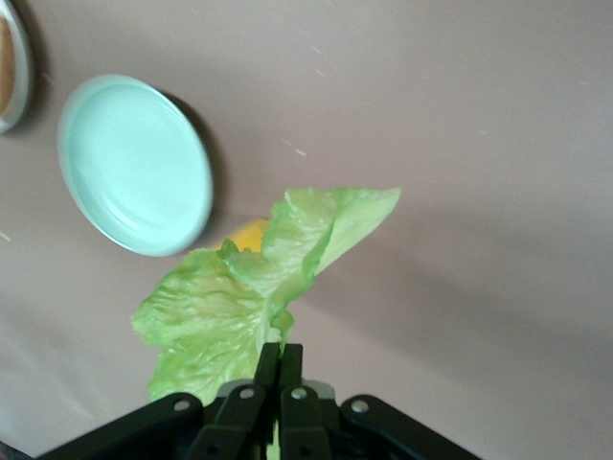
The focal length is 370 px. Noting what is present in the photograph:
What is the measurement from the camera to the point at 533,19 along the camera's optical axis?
0.924 feet

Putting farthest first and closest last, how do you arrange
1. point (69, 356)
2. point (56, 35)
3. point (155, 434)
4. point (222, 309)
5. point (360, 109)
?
1. point (69, 356)
2. point (56, 35)
3. point (360, 109)
4. point (222, 309)
5. point (155, 434)

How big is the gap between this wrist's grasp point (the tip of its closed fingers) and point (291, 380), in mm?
37

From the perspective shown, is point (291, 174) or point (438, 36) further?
point (291, 174)

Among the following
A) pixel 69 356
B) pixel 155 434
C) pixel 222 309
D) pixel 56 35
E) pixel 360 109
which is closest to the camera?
pixel 155 434

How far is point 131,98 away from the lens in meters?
0.404

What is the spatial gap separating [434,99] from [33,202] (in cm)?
54.0

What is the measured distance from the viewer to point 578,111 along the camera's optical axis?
29.1cm

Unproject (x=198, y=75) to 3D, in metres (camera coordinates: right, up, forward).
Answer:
(-0.114, 0.161, 0.381)

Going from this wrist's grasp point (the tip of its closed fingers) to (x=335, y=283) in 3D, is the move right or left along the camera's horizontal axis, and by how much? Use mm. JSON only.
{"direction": "right", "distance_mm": 40}

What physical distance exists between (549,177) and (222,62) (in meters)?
0.320

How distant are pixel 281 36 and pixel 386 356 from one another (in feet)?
1.147

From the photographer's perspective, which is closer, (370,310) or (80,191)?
(370,310)

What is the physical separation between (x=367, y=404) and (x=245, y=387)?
0.040 metres

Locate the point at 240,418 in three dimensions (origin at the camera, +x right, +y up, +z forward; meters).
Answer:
(-0.019, -0.053, 0.105)

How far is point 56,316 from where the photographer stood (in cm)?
58.2

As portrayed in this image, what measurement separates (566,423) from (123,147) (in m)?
0.567

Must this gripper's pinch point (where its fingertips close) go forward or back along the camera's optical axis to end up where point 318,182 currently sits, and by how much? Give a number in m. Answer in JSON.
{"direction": "forward", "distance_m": 0.214}

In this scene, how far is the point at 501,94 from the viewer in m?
0.303

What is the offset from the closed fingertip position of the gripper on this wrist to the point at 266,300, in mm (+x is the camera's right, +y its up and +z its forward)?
(-7, 31, -7)

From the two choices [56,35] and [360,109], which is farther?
[56,35]

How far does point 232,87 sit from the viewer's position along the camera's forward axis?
0.374m

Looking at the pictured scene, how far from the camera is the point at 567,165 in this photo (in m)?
0.305

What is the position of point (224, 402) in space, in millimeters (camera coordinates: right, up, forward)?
(-26, -53, 114)

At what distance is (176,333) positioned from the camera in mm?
163

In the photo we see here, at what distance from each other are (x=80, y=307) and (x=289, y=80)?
46.4 centimetres

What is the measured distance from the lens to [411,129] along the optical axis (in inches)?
13.14
